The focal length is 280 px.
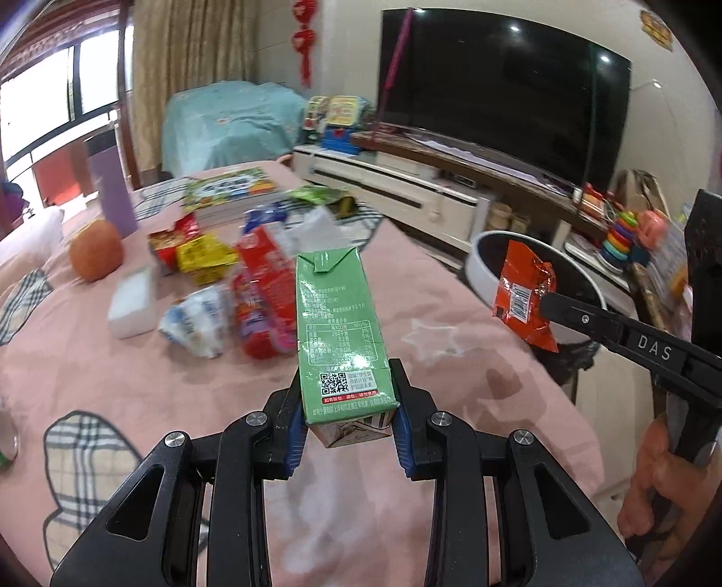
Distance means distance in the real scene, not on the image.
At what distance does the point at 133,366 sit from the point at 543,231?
1.42m

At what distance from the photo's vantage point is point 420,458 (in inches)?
2.52

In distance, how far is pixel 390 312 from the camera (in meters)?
0.26

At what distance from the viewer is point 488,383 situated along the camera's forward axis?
203 mm

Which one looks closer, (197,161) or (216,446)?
(216,446)

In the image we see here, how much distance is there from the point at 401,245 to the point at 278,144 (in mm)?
1537

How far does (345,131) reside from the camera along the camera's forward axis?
4.435ft

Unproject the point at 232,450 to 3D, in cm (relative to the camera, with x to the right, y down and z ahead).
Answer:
(-3.1, 4.1, 6.2)

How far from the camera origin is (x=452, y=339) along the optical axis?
238 mm

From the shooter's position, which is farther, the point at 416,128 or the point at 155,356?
the point at 416,128

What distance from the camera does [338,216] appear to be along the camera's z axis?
39.3 centimetres

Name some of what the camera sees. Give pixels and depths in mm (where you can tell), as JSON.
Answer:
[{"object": "orange fruit", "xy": [97, 255]}, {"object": "TV", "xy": [501, 104], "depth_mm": 849}, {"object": "purple bottle", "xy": [113, 194]}, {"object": "white box", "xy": [133, 303], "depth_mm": 213}, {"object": "green milk carton", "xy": [339, 325], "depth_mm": 107}, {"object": "wrapper", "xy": [524, 294], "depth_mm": 159}]

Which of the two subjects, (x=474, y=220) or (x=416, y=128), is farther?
(x=416, y=128)

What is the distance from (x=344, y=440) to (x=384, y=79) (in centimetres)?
154.0

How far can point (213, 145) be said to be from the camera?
128.8 cm

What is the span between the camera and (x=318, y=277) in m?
0.12

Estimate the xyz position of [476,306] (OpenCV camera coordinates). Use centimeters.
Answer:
(13.0, 0.9, 26.0)

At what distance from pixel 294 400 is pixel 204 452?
0.04 m
